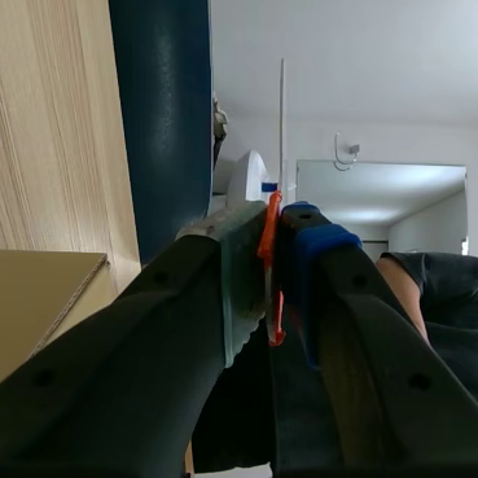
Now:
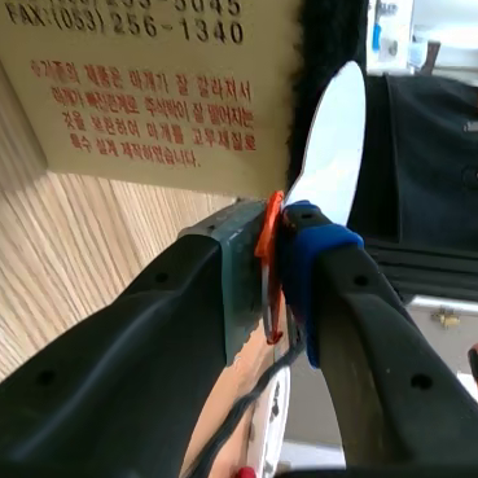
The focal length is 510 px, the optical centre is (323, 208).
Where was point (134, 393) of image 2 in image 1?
on the gripper
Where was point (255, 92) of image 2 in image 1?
out of view
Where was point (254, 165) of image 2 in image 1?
out of view
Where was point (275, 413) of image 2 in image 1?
out of view
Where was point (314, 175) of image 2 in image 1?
out of view
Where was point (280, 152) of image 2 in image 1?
out of view
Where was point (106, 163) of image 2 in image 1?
out of view
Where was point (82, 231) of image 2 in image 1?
out of view
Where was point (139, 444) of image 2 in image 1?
on the gripper
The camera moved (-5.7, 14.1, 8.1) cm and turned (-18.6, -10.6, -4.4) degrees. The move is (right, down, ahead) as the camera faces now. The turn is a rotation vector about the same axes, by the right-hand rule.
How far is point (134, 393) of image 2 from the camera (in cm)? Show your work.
Same point in image 1: it moves with the camera, so can't triangulate
Estimated depth ≈ 6.8 cm
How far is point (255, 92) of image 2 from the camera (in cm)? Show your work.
Same point in image 1: out of view, so can't triangulate
Estimated depth ≈ 14.8 cm
